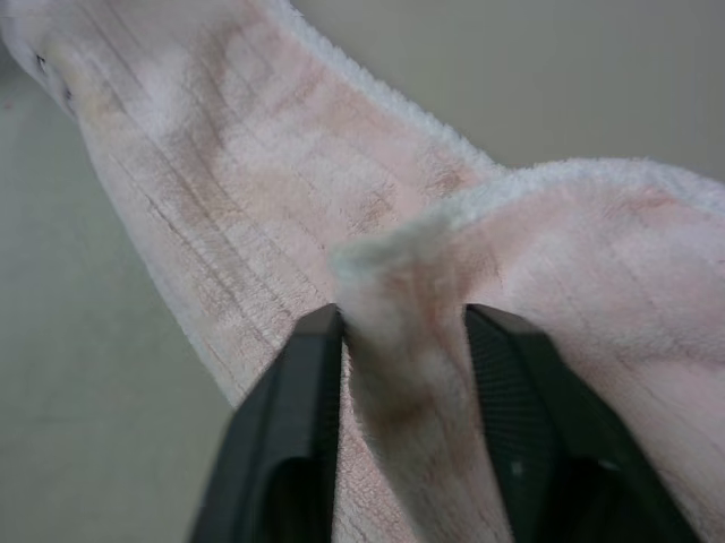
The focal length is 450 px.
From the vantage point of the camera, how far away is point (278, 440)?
0.061m

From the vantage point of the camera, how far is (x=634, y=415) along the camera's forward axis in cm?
9.0

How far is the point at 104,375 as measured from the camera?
0.133 m

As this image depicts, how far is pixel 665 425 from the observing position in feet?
0.288

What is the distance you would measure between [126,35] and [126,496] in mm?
156

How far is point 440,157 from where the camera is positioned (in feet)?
0.415

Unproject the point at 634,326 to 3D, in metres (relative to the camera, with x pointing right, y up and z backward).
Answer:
(0.057, -0.011, -0.091)

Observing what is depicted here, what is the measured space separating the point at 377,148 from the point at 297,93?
3.9 cm

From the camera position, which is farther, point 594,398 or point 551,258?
point 551,258

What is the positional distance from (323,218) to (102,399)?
0.084m

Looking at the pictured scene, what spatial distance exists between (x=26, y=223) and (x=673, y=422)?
0.201m

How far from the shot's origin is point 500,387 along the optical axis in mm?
78

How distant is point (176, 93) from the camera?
15.2cm

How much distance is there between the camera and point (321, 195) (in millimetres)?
133

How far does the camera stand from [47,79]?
174mm

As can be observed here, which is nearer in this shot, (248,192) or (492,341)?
(492,341)

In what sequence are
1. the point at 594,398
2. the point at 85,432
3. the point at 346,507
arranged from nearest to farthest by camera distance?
the point at 594,398 < the point at 346,507 < the point at 85,432

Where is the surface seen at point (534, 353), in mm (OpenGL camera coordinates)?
(29, -14, -73)

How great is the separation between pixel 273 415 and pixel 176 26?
163 millimetres

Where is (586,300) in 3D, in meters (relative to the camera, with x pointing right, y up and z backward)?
(0.049, -0.006, -0.095)

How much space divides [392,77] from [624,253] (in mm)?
103

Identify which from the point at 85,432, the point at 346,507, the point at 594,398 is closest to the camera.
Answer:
the point at 594,398

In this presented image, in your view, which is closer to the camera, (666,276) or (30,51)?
(666,276)
